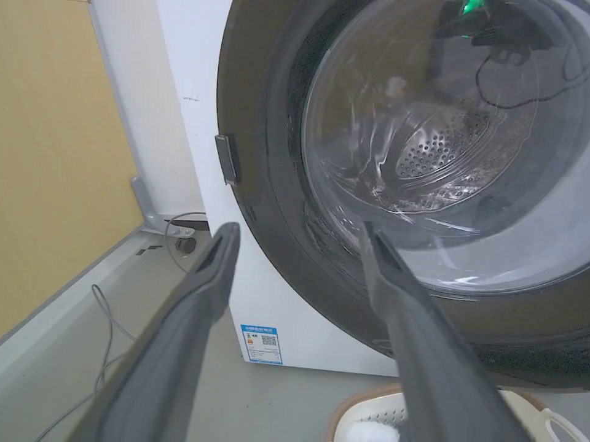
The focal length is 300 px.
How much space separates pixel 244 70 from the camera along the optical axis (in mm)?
298

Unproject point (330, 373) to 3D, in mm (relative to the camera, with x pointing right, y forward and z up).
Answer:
(68, 587, -298)

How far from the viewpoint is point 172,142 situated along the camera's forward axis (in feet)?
3.159

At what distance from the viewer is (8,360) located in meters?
0.688

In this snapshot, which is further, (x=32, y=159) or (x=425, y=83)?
(x=32, y=159)

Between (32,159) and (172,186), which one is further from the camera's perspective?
(172,186)

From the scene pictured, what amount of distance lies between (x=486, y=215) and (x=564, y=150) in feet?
0.366

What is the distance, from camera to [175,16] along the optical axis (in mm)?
309

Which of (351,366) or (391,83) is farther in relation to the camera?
(351,366)

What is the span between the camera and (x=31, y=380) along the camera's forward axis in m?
0.656

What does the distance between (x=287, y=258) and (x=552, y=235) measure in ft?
1.118

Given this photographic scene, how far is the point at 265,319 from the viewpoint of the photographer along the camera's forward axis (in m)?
0.525

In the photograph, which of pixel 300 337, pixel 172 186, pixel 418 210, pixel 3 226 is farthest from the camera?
pixel 172 186

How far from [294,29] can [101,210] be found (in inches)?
33.70

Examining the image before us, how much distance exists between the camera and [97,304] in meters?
0.850

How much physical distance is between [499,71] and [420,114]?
92 millimetres

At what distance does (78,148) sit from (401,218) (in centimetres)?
84.9

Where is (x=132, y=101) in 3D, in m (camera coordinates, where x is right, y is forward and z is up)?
(-0.498, 0.911, 0.366)

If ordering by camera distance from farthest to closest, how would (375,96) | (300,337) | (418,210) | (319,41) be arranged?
(300,337)
(418,210)
(375,96)
(319,41)

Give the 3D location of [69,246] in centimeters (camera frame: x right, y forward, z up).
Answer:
(-60.4, 80.6, -6.8)

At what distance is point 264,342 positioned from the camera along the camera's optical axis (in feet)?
1.844

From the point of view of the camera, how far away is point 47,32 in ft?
2.232

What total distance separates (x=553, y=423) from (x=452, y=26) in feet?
1.591
